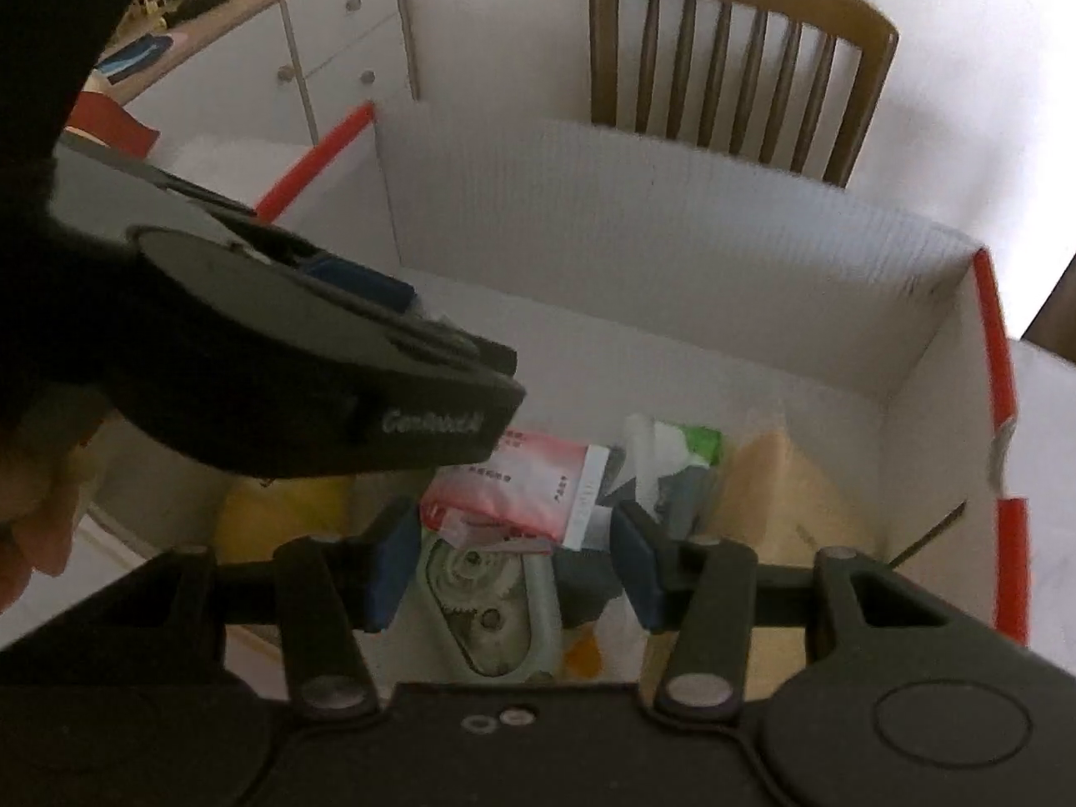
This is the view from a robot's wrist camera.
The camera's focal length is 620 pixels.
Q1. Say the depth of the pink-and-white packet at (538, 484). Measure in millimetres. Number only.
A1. 139

